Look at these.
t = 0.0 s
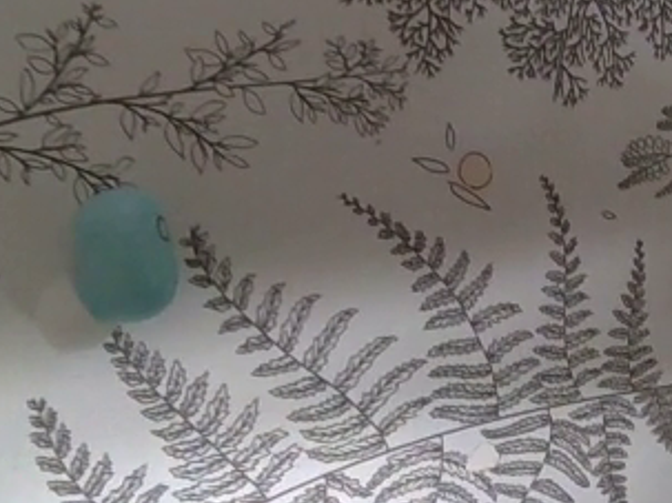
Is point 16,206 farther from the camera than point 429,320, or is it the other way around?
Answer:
point 429,320
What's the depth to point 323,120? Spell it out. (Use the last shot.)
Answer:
one hundred fifty-eight millimetres
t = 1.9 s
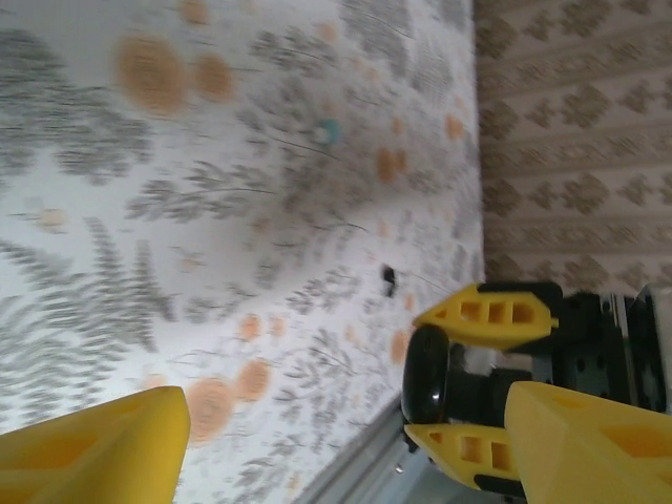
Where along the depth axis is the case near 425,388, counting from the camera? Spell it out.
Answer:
one hundred eighty-three millimetres
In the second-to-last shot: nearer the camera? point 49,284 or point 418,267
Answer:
point 49,284
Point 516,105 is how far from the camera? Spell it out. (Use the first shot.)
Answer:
one hundred seventy-one millimetres
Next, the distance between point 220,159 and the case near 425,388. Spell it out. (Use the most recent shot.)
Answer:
one hundred eighty-one millimetres
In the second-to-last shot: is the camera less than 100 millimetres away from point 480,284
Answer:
no
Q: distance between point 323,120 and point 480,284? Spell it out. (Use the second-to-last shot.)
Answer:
forty-six millimetres
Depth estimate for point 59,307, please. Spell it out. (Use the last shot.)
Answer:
one hundred eighty-four millimetres
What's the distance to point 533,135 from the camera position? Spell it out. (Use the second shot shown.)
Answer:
seven hundred eleven millimetres
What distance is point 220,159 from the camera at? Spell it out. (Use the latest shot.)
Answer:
two hundred fifty-eight millimetres
